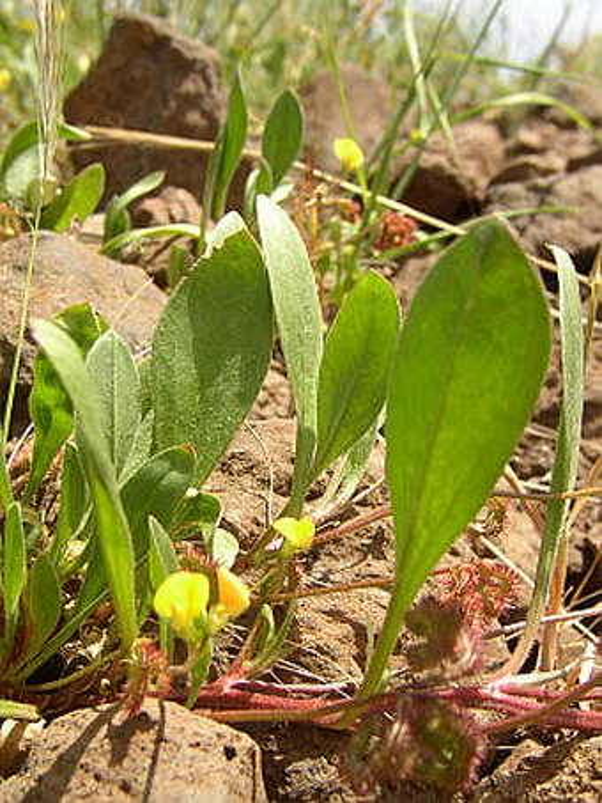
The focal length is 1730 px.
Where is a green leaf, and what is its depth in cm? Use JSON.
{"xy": [455, 403], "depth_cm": 22.4}
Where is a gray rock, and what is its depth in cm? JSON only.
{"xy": [149, 101], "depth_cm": 52.3}
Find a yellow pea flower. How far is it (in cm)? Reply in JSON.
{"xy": [183, 601], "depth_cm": 22.4}
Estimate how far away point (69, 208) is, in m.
0.40
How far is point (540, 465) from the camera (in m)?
0.38
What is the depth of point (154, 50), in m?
0.53
